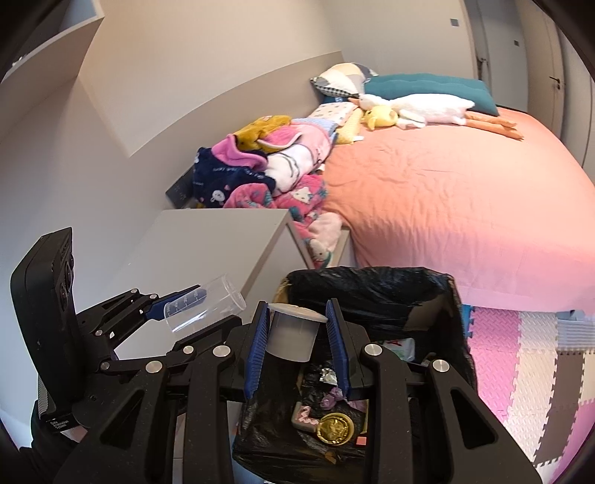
(1) Who's farther from the camera here, the small grey lidded cup near column 294, row 331 or the gold foil disc near column 335, row 428?
Solution: gold foil disc
(2) How far away from the viewer does the bin near column 372, row 287 sit? Use cm. Leave out the unit.
Solution: 39.1
(3) Could you figure out which of pixel column 229, row 374 and pixel column 320, row 109 is farther away?
Solution: pixel column 320, row 109
(4) pixel column 343, row 87 further than 70 centimeters from cam
Solution: yes
